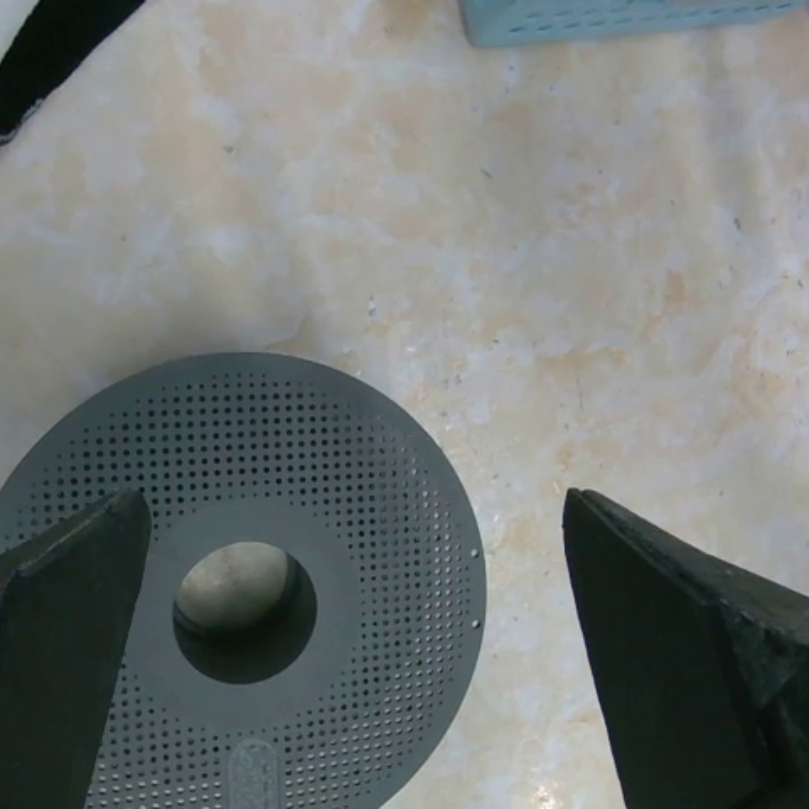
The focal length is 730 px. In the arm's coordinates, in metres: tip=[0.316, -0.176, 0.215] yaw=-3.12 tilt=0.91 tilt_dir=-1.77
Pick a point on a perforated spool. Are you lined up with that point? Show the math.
Perforated spool: pixel (270, 454)
Where the gripper would land if it went straight down: (261, 458)
Gap right in the image: about 0.003 m
Gap up in the image: about 0.002 m
Image right, in the arm's axes = (cos(yaw), sin(yaw)) = (cos(-3.12), sin(-3.12)) = (-1.000, -0.022)
Image up, in the arm's axes = (-sin(yaw), cos(yaw)) = (0.022, -1.000)
Move = gap right * image right + gap up * image up = 0.003 * (-1.000, -0.022) + 0.002 * (0.022, -1.000) = (-0.003, -0.002) m
Target = tip + move = (0.316, -0.176) + (-0.003, -0.002) = (0.313, -0.178) m
Distance to move = sqrt((-0.003)^2 + (-0.002)^2) = 0.004 m
Lined up (within 0.02 m)? 0.004 < 0.02, so yes
